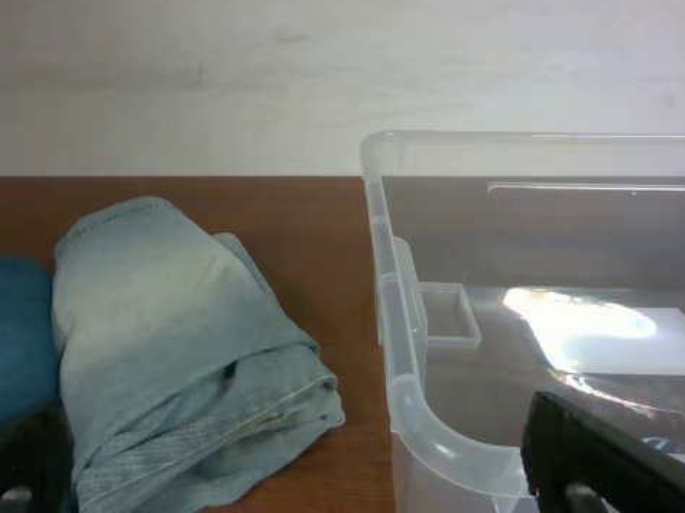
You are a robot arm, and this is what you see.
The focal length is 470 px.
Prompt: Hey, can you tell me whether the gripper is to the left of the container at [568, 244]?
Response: yes

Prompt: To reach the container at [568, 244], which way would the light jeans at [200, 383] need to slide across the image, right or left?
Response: right

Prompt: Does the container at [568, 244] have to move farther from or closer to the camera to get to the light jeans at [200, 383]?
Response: closer

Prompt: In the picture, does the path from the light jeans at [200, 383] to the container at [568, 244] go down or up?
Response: up

